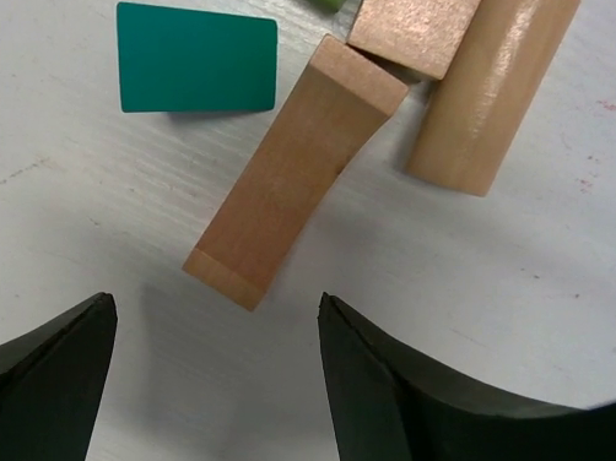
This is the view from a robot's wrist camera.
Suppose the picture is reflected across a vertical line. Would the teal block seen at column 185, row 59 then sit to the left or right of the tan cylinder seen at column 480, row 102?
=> right
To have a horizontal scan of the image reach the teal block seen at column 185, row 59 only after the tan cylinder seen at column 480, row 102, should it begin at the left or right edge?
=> right
